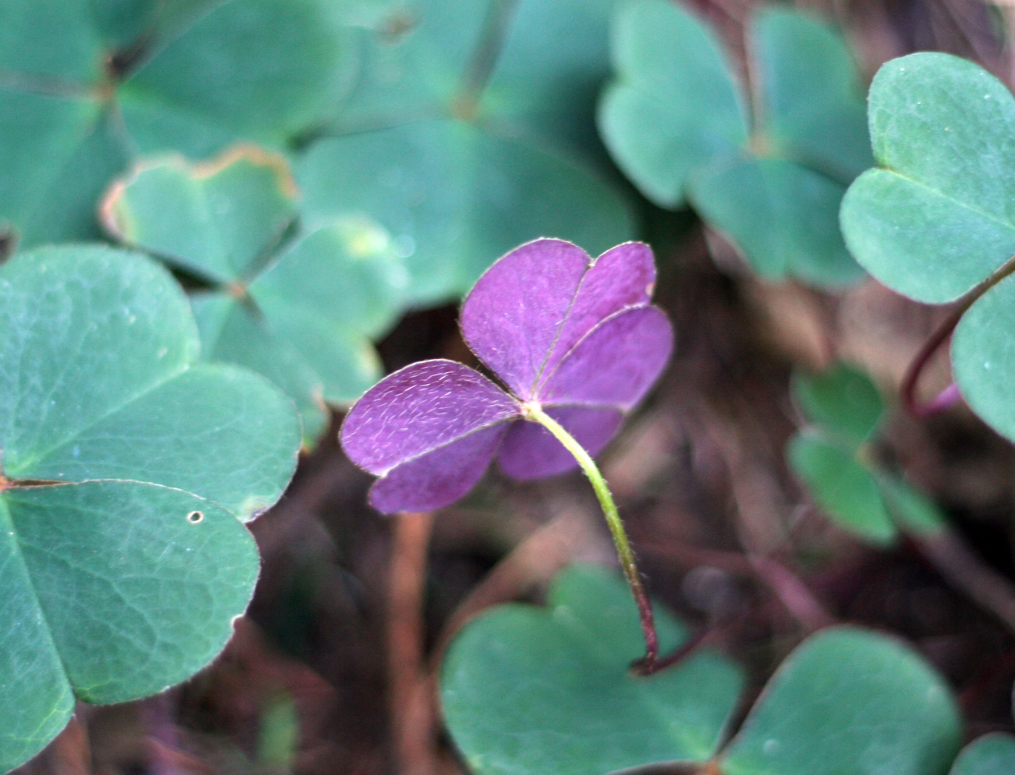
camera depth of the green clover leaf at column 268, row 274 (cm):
8
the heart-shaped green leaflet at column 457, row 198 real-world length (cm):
3
